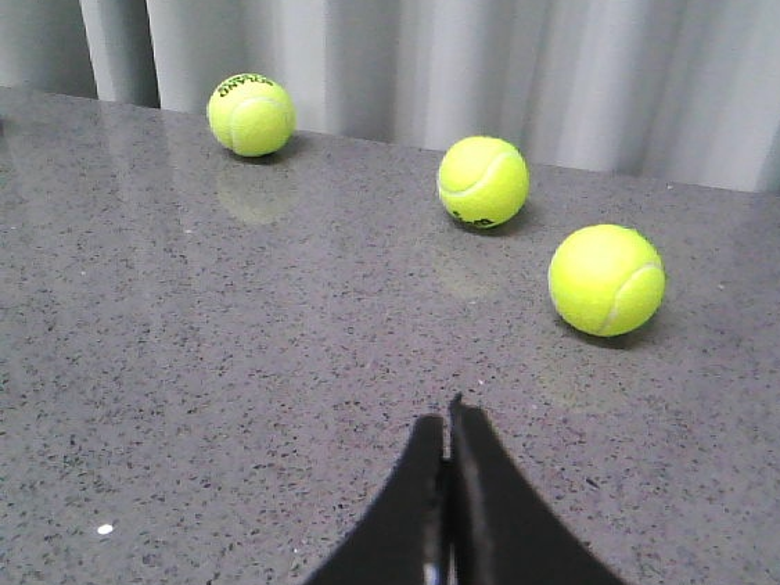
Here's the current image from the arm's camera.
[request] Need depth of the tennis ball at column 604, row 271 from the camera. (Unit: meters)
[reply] 0.384 m.
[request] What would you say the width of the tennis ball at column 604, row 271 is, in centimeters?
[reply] 6.5 cm.
